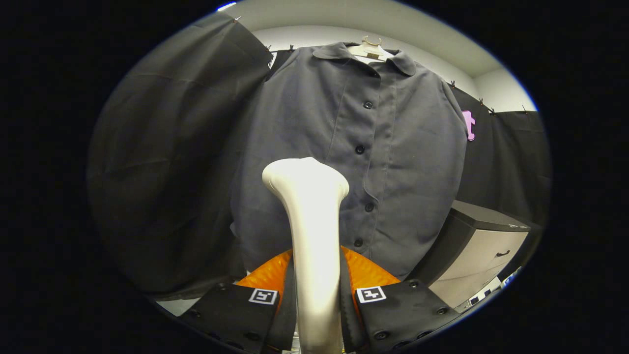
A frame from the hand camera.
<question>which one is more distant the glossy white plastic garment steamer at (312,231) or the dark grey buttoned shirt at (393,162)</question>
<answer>the dark grey buttoned shirt</answer>
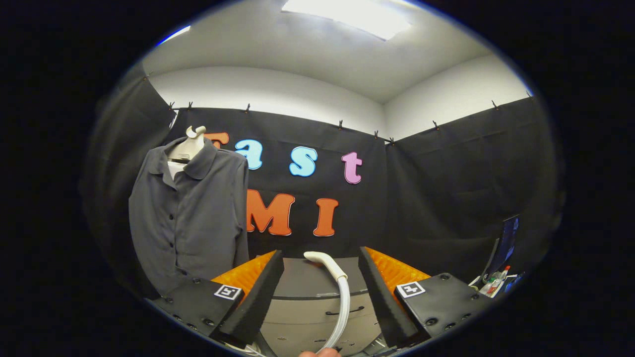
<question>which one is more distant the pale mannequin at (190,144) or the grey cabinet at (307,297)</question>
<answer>the pale mannequin</answer>
